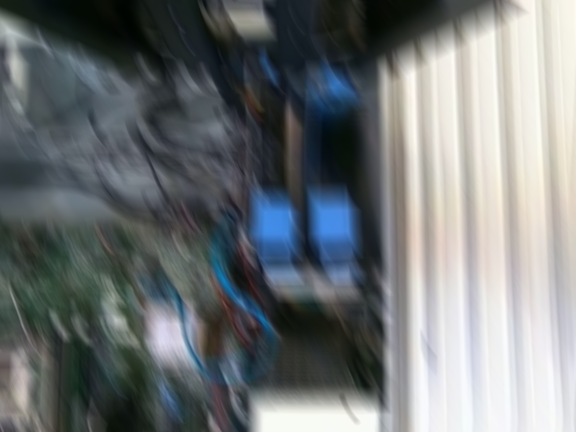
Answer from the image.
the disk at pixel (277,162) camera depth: 7.5 inches
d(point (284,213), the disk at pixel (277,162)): 1.1 inches
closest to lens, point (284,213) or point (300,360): point (284,213)
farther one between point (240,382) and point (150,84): point (240,382)
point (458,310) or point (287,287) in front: point (287,287)
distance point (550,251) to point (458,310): 3.9 inches
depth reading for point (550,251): 12.6 inches
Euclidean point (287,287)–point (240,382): 5.7 inches
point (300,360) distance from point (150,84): 8.1 inches
